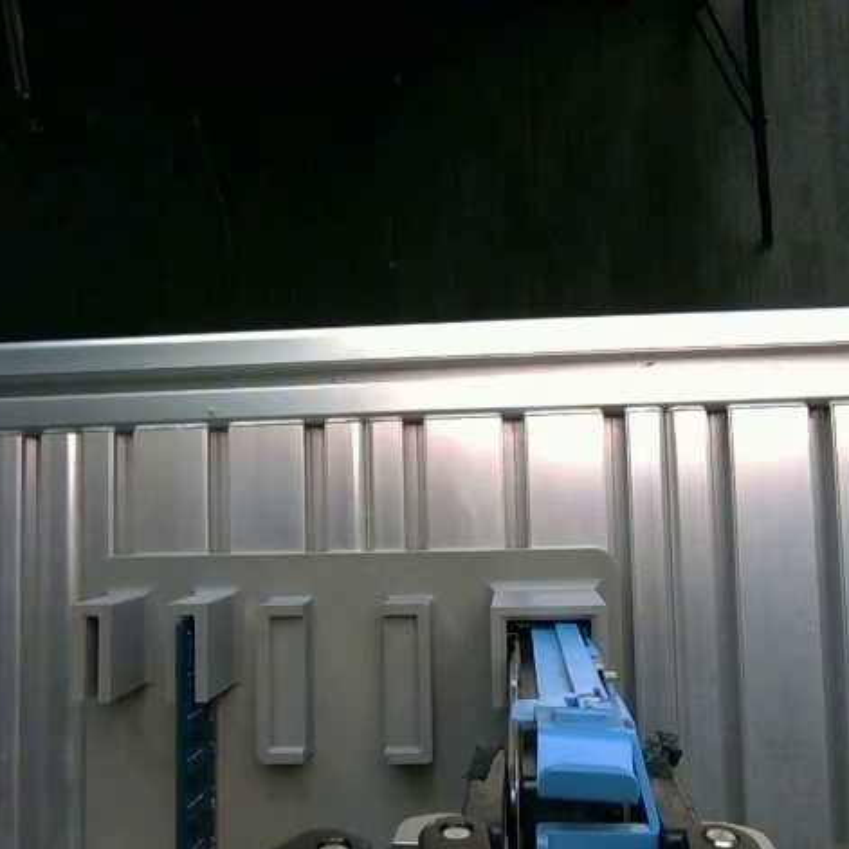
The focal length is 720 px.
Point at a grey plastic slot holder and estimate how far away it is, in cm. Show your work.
Pixel: (408, 671)
Opposite edges: (407, 595), (407, 763)
Size in pixels = 763 - 595 = 168 px
Physical size ≈ 6.0 cm
Distance = focal length · physical size / size in pixels = 720 · 6.0 / 168 = 25.7 cm
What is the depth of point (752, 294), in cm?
108.5
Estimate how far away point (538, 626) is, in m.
0.24
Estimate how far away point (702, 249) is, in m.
1.09
